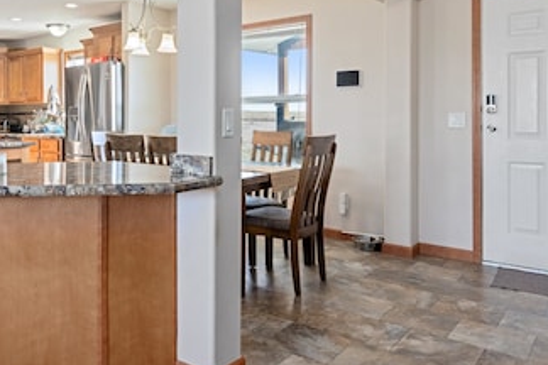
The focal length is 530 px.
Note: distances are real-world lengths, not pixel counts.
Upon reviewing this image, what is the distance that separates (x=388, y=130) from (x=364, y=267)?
1.11 m

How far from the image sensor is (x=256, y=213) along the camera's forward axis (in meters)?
3.51

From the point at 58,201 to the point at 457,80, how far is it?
10.8 ft

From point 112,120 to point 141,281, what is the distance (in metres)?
3.69

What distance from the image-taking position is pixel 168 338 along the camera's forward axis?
2.25 m

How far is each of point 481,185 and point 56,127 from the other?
16.5ft

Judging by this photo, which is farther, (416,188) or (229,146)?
(416,188)

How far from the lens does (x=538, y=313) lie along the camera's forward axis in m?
3.38

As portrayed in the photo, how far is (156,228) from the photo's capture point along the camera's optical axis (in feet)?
7.05

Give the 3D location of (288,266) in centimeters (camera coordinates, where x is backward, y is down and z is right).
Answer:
(-403, 59, 7)

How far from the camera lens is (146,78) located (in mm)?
5584

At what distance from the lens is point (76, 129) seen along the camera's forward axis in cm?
594

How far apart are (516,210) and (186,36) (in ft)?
9.92

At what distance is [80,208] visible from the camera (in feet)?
6.47

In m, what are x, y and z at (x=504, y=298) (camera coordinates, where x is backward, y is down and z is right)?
(-3.60, 0.66, 1.33)

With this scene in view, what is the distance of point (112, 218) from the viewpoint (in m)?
2.03

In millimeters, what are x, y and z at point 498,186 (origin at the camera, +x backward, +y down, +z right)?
(-4225, 1, 1564)

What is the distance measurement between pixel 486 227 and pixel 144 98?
3409 millimetres

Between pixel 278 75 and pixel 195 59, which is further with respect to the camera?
pixel 278 75

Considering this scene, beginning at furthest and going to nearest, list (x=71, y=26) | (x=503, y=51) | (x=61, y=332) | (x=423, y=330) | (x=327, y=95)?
(x=71, y=26), (x=327, y=95), (x=503, y=51), (x=423, y=330), (x=61, y=332)

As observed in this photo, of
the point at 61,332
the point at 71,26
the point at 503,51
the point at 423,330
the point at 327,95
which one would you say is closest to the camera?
the point at 61,332

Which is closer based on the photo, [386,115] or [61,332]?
[61,332]

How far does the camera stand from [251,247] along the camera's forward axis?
3.80 m
